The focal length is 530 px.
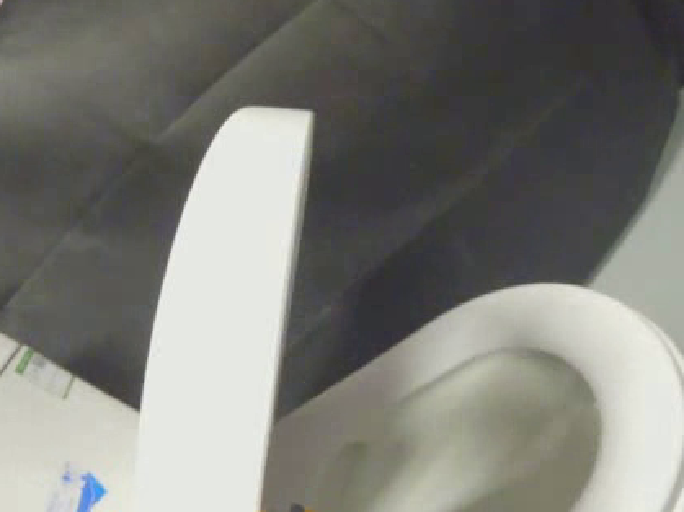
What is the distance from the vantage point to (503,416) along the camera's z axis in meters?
0.38

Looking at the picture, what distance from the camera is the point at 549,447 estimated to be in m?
0.35

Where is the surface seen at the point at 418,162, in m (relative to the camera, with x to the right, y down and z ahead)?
(0.103, -0.145, 0.702)

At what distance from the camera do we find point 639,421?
24.7 centimetres

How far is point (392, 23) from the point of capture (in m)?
0.64

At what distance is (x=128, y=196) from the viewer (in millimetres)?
636

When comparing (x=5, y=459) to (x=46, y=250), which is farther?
(x=46, y=250)

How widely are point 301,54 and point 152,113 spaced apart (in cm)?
20.1

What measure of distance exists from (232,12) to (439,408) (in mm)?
562

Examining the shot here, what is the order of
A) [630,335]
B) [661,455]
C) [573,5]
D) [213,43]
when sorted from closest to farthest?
[661,455] < [630,335] < [213,43] < [573,5]

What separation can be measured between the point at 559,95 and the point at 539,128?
71 millimetres

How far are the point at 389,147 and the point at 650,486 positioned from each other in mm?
562

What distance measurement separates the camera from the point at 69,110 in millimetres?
586

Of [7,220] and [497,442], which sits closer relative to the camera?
[497,442]

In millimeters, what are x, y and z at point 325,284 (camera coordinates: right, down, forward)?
(-22, 44, 727)

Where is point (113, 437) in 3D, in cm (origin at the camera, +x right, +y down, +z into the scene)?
(-21.4, 19.3, 44.2)

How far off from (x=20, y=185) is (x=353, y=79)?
0.45 meters

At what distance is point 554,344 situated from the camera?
1.085 ft

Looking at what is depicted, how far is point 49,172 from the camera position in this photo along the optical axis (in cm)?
60.4

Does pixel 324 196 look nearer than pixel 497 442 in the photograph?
No

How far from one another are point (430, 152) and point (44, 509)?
0.64 meters

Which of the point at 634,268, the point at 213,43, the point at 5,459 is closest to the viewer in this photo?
the point at 5,459

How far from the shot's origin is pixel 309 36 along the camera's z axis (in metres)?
0.62
